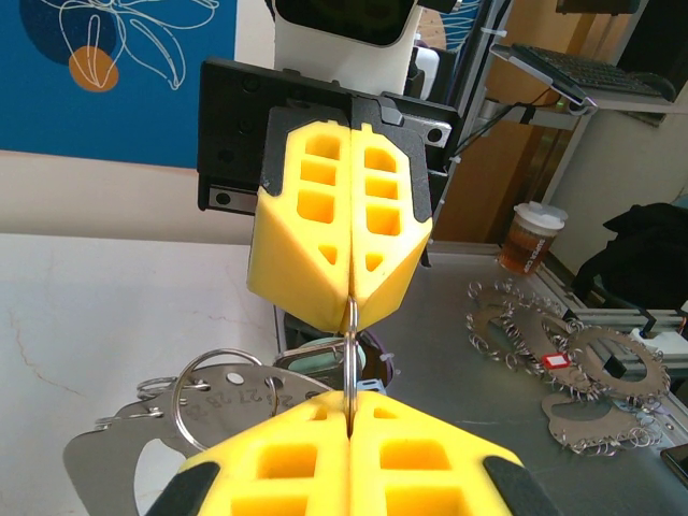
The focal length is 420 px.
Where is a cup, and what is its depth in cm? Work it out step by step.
Position in the image: (539, 223)
Edges: (521, 273), (542, 206)
Apparent span = sqrt((542 - 521)^2 + (273 - 206)^2) = 70 px
Physical span ≈ 14.0 cm
Depth = focal length * physical span / apparent span = 420 * 14.0 / 70 = 84.0 cm
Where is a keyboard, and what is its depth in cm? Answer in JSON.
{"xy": [586, 72], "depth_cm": 62.8}
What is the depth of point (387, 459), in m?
0.072
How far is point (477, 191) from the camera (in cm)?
105.8
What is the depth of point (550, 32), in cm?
84.3
